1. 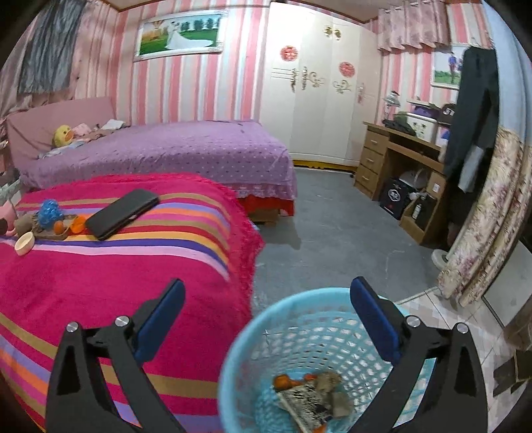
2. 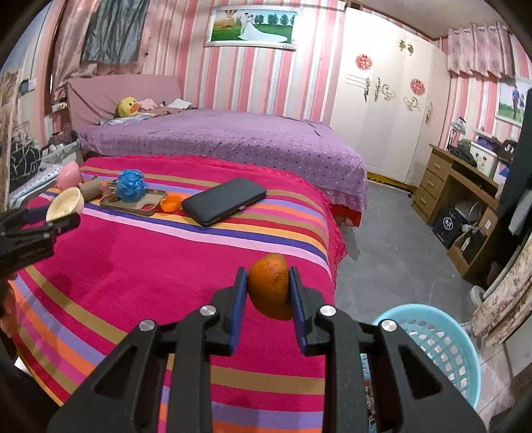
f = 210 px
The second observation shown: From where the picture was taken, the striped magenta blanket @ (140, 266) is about 22 cm away.
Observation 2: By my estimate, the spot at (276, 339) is 17 cm from the camera.
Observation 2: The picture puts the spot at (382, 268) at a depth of 101 cm.
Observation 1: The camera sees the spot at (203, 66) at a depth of 214 cm.
